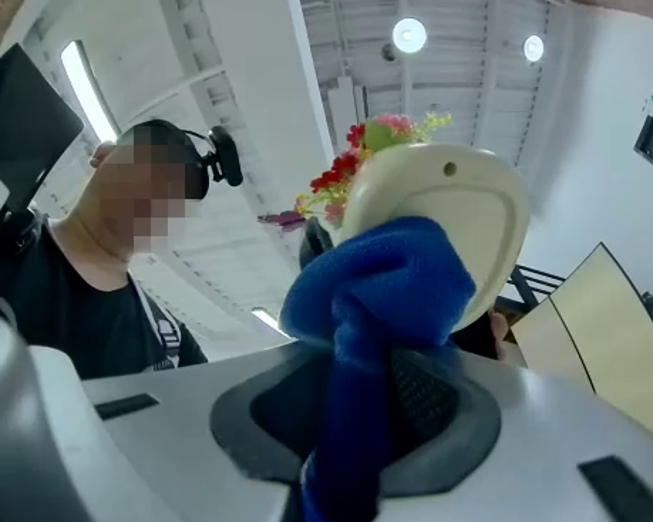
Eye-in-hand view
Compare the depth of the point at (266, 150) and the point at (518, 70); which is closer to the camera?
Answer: the point at (266, 150)
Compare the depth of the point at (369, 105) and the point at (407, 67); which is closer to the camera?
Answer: the point at (407, 67)
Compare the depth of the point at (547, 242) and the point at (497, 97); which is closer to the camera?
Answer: the point at (497, 97)
